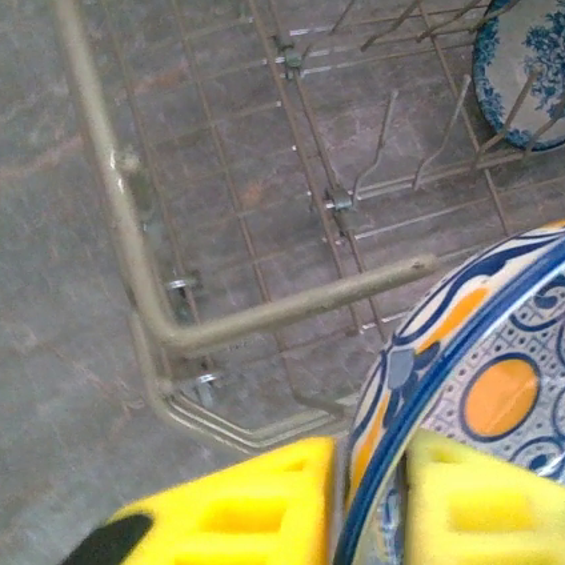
To come in line with the gripper, the blue floral bowl at (548, 52) has to travel across the image to the left.
Horizontal move in the image needed to bring the blue floral bowl at (548, 52) to the dish rack at (287, 303): left.
The vertical direction in the image that takes the gripper toward the dish rack at (287, 303) is up.
the depth move for the dish rack at (287, 303) to reach the blue floral bowl at (548, 52), relative to the camera, is farther
The way the dish rack at (287, 303) must go, vertically in the frame, to land at the blue floral bowl at (548, 52) is up.
